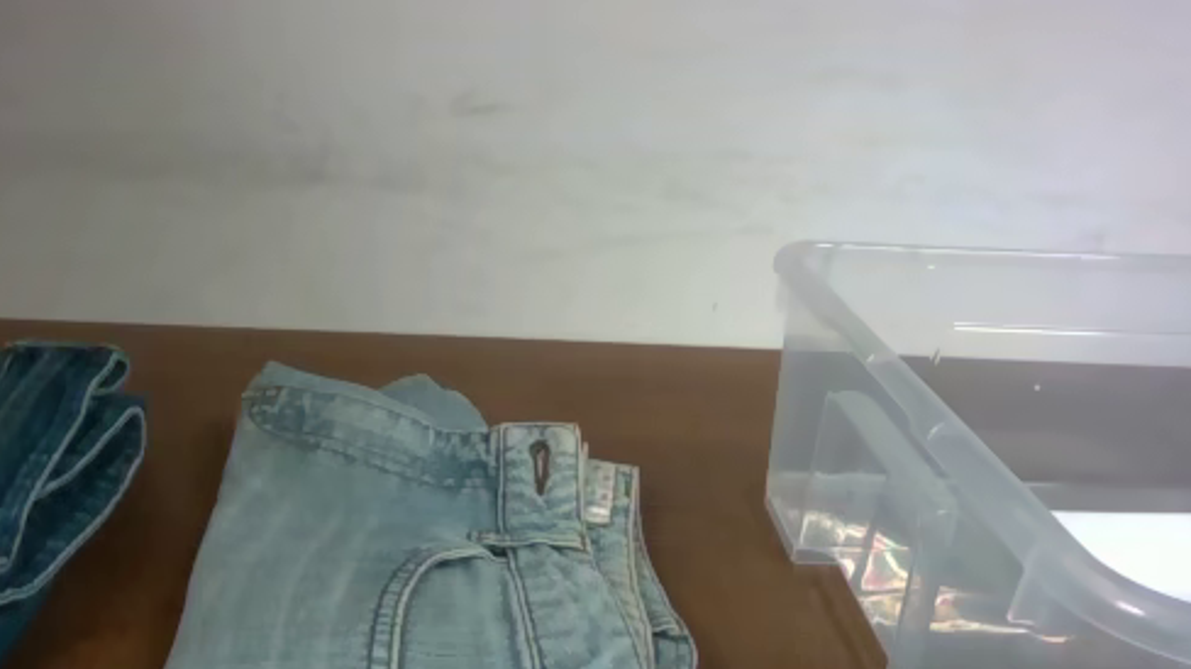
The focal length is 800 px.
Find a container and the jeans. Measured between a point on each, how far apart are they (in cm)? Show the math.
Container: pixel (1045, 462), depth ≈ 44.7 cm
Jeans: pixel (433, 636), depth ≈ 28.5 cm
Difference in the image plane ≈ 34.0 cm
Depth difference = 44.7 - 28.5 = 16.2 cm
Distance = √(difference in the image plane² + depth difference²) = √(34.0² + 16.2²) = 37.7 cm
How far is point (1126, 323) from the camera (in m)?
0.408
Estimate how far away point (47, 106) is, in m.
0.567
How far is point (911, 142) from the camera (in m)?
0.549
